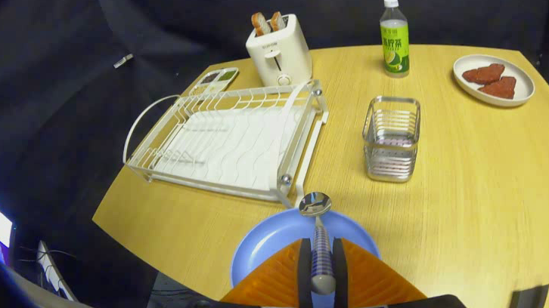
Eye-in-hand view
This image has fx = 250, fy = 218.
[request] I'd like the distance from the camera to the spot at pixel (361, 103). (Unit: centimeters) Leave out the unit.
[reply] 48.0
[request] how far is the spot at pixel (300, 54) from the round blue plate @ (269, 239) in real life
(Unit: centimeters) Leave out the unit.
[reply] 46.3
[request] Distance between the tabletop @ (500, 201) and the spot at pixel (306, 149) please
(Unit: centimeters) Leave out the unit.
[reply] 33.0
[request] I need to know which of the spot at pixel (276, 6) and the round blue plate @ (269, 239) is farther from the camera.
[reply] spot at pixel (276, 6)
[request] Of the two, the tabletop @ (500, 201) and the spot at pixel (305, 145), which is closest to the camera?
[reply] tabletop @ (500, 201)
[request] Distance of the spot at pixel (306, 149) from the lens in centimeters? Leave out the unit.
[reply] 43.1
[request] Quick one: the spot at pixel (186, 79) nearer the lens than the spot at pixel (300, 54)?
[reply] No
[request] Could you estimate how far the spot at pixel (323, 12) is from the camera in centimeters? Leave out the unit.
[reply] 66.5
